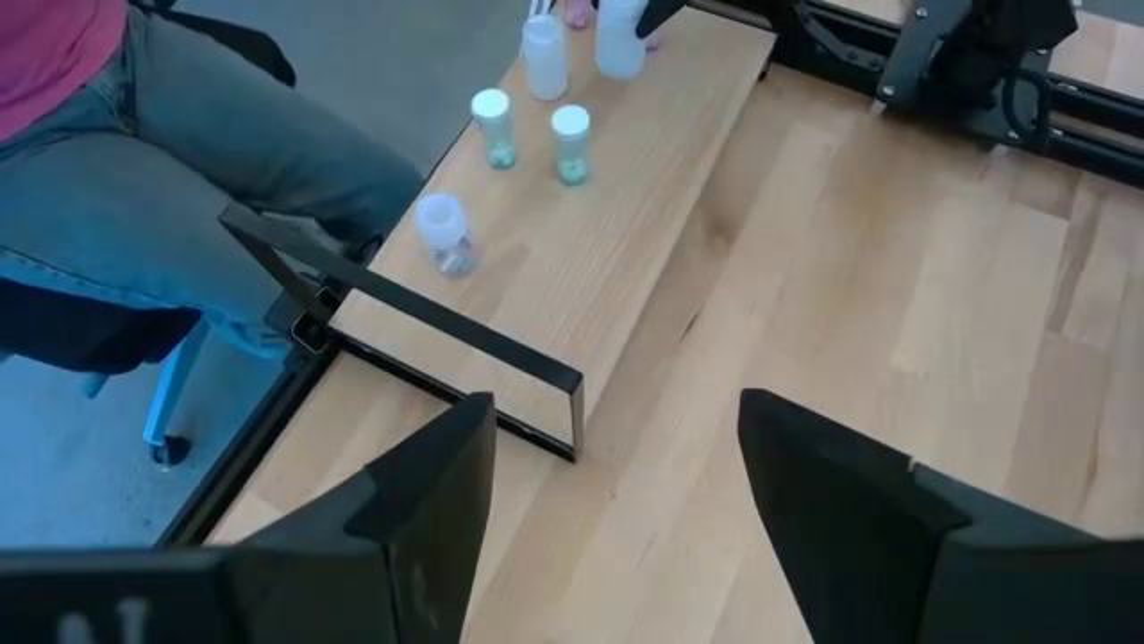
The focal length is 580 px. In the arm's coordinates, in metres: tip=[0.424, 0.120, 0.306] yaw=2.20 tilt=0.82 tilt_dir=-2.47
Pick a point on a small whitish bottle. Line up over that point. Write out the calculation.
Small whitish bottle: at (490, 106)
Going straight down, the gripper lands at: (612, 551)
Gap right in the image ≈ -0.080 m
Gap up in the image ≈ 0.282 m
Image right, in the arm's axes = (cos(yaw), sin(yaw)) = (cos(2.20), sin(2.20)) = (-0.589, 0.808)
Image up, in the arm's axes = (-sin(yaw), cos(yaw)) = (-0.808, -0.589)
Move = gap right × image right + gap up × image up = -0.080 × (-0.589, 0.808) + 0.282 × (-0.808, -0.589) = (-0.181, -0.231) m
Goal = tip + move = (0.424, 0.120) + (-0.181, -0.231) = (0.243, -0.111) m
Length of the move = √((-0.181)² + (-0.231)²) = 0.293 m
Lined up to begin with (within 0.02 m)? 0.293 ≥ 0.02, so no
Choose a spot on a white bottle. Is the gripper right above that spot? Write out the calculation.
White bottle: at (621, 50)
Going straight down, the gripper lands at: (612, 551)
Gap right in the image ≈ 0.011 m
Gap up in the image ≈ 0.294 m
Image right, in the arm's axes = (cos(yaw), sin(yaw)) = (cos(2.20), sin(2.20)) = (-0.589, 0.808)
Image up, in the arm's axes = (-sin(yaw), cos(yaw)) = (-0.808, -0.589)
Move = gap right × image right + gap up × image up = 0.011 × (-0.589, 0.808) + 0.294 × (-0.808, -0.589) = (-0.244, -0.164) m
Goal = tip + move = (0.424, 0.120) + (-0.244, -0.164) = (0.180, -0.044) m
Length of the move = √((-0.244)² + (-0.164)²) = 0.294 m
Lined up (within 0.02 m)? 0.294 ≥ 0.02, so no
